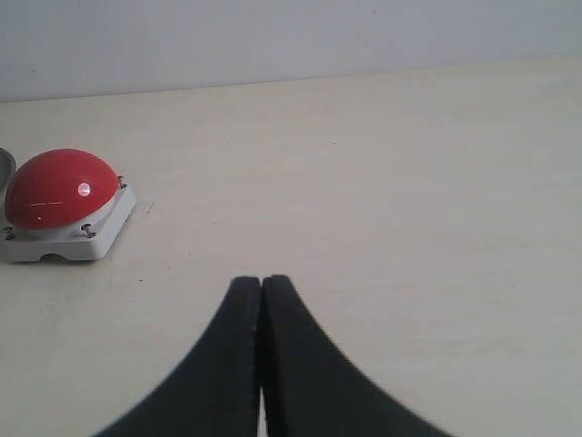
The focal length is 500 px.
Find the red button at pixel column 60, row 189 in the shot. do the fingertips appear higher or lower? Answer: lower
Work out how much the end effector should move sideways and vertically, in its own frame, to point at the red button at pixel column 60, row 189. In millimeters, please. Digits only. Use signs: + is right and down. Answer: -150, 73
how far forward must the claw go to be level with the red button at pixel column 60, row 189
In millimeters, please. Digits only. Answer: 262
